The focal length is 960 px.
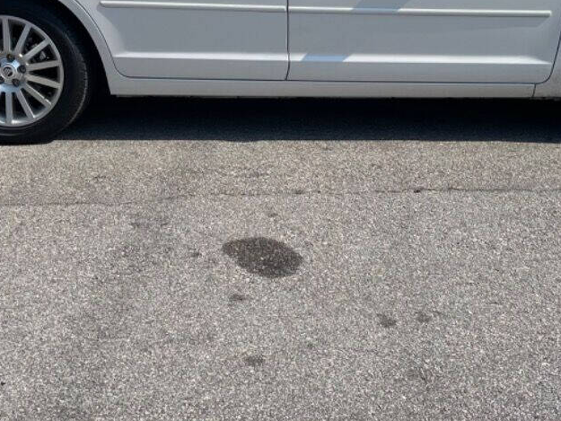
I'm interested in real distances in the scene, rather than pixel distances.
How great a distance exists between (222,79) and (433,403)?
2.53 m

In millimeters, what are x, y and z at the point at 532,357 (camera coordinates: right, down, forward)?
(777, 451, 2990)

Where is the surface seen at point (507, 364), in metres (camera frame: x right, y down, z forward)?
(0.69, 0.47, 2.96)

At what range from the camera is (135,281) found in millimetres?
3508

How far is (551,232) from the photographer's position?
3921 mm

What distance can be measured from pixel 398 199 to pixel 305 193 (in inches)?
16.5

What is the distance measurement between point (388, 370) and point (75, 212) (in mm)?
1788

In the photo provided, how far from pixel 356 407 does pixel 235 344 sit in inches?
19.9

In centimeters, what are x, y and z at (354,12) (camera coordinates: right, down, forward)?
(36, -98, 468)

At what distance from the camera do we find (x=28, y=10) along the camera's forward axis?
475cm

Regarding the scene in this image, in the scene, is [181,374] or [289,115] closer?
[181,374]

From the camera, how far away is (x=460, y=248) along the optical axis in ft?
12.4

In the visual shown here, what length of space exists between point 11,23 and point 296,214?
6.02ft

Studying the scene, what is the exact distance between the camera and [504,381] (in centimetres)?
287

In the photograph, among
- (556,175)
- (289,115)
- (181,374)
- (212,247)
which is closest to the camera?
(181,374)

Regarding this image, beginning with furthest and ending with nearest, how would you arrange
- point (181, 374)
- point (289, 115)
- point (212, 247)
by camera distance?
1. point (289, 115)
2. point (212, 247)
3. point (181, 374)

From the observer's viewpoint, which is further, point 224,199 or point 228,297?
point 224,199

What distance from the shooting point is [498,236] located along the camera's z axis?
388cm

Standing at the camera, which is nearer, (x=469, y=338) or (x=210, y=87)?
(x=469, y=338)

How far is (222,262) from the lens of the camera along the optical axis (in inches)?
144

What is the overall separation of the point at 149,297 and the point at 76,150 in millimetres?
1813

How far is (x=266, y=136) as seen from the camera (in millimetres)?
5170

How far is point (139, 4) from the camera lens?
15.4ft
